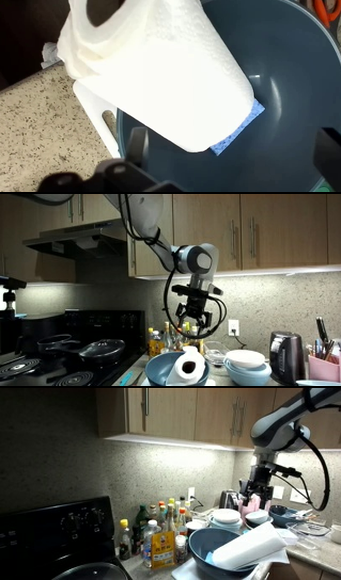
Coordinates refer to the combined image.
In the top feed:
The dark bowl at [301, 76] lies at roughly 17.1 inches from the camera.
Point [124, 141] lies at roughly 13.4 inches from the camera.
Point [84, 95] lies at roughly 17.4 inches from the camera.
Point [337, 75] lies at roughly 15.4 inches from the camera.
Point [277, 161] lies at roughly 17.8 inches from the camera.
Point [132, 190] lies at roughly 4.0 inches from the camera.
